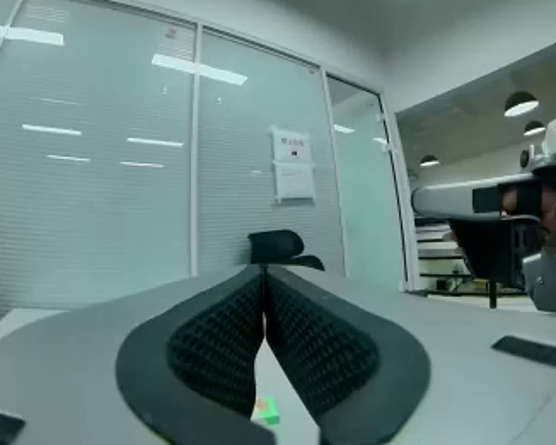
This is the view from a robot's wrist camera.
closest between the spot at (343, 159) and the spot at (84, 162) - the spot at (84, 162)
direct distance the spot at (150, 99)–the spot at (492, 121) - 6.75 metres
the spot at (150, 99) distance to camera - 1.18 metres
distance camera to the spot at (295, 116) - 1.78 metres
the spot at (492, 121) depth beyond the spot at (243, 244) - 3.13 metres
